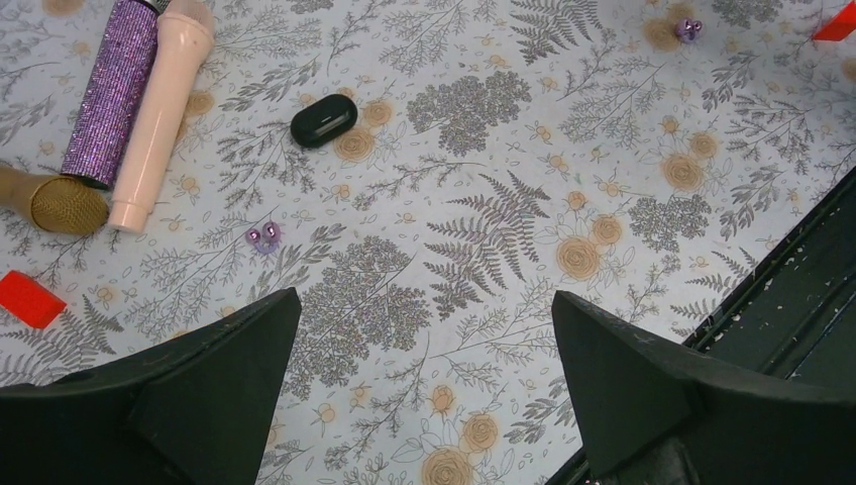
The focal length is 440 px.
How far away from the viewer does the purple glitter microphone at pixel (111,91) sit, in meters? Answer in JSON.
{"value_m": 0.384}

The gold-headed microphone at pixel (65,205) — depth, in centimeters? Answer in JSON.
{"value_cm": 34.7}

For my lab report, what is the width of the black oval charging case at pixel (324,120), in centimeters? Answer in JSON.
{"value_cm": 3.7}

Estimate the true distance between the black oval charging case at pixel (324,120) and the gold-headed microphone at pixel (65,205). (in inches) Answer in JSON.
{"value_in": 8.7}

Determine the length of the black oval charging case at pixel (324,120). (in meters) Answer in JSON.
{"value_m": 0.066}

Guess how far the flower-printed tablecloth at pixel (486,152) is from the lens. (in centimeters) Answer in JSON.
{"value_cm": 42.5}

